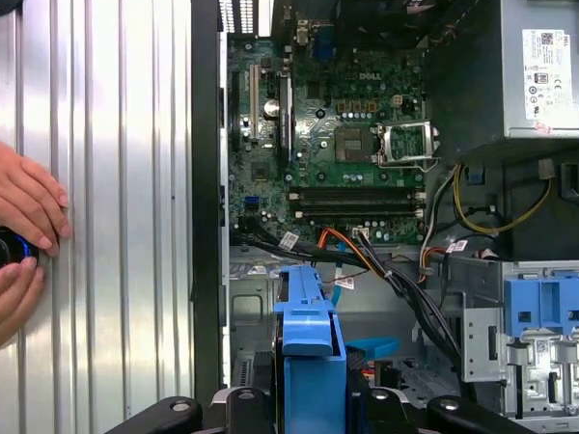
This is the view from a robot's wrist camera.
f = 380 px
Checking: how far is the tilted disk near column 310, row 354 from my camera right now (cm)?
12.7 cm
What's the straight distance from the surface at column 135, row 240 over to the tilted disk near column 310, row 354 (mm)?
378 mm
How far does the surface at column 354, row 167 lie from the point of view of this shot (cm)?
45.8 cm
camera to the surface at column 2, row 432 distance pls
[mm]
431 mm
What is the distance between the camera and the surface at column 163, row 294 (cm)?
45.1 cm
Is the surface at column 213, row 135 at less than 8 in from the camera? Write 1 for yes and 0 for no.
0
